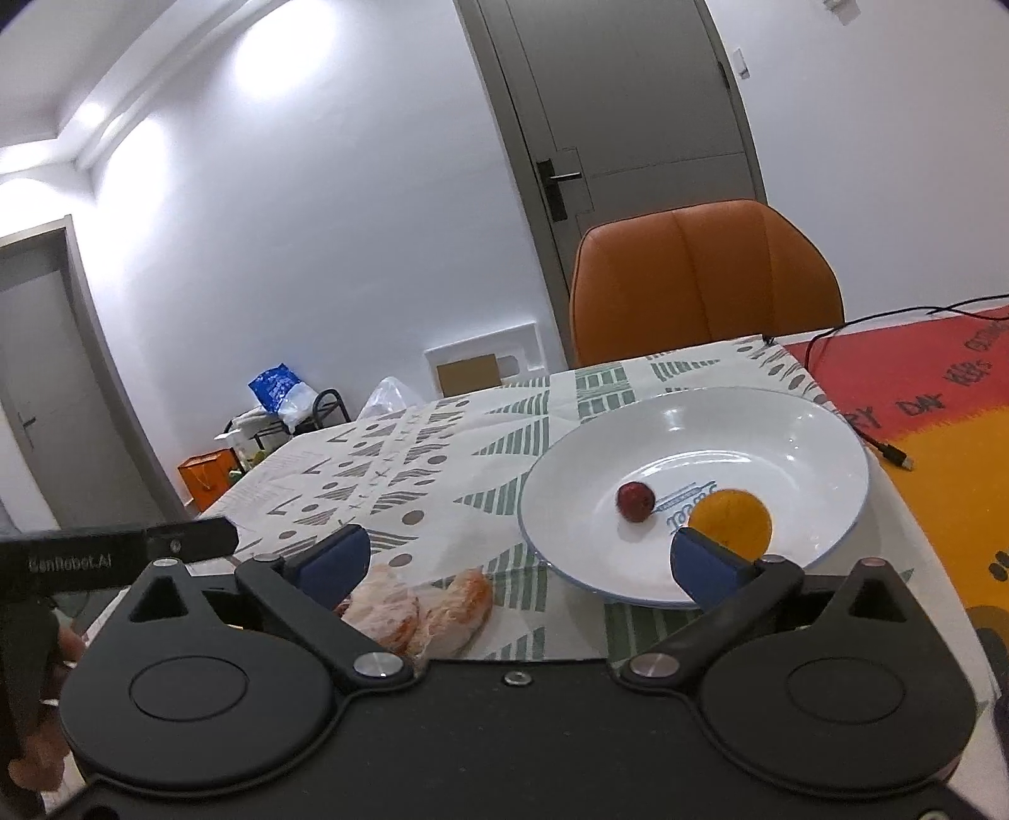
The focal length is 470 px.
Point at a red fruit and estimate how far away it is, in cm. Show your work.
Position in the image: (633, 499)
Edge pixels: (621, 515), (649, 487)
Apparent size = sqrt((649 - 621)^2 + (515 - 487)^2) = 40 px
True size ≈ 2.4 cm
Distance from the camera = focal length * true size / apparent size = 470 * 2.4 / 40 = 28.2 cm
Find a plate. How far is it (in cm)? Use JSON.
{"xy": [789, 422], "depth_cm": 27.4}
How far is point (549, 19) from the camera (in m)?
1.250
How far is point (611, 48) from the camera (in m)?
1.273
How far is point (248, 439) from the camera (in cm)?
195.0
